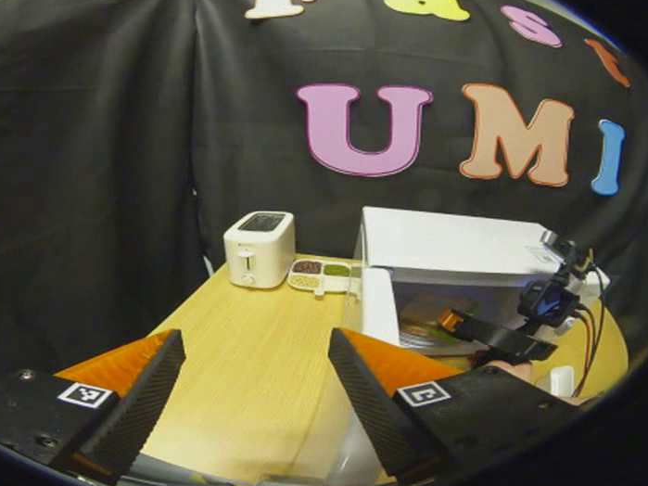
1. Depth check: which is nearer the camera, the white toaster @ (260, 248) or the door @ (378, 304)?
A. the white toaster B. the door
B
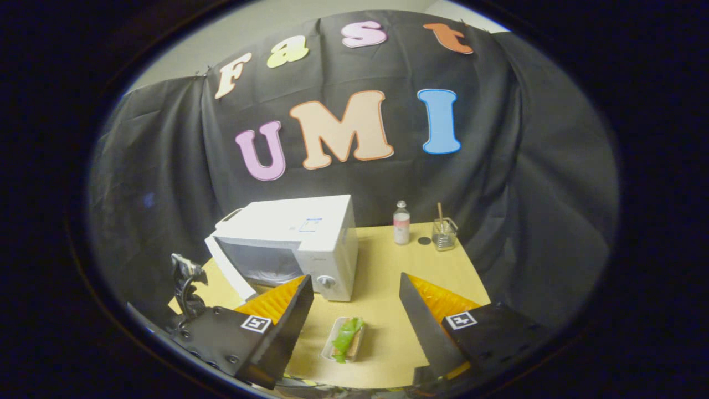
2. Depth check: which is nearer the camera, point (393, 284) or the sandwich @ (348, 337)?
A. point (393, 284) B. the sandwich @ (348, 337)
B
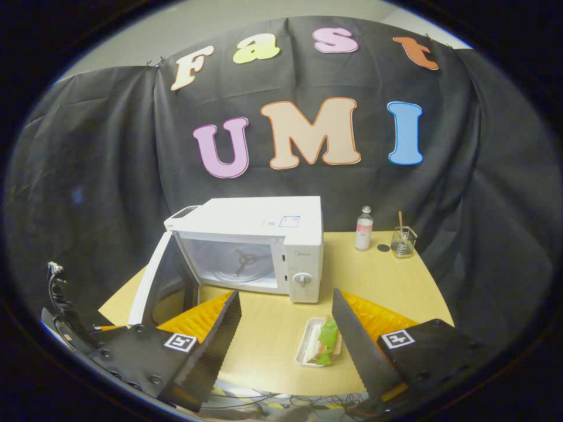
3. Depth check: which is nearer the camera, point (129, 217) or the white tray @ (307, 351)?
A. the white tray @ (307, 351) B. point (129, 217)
A
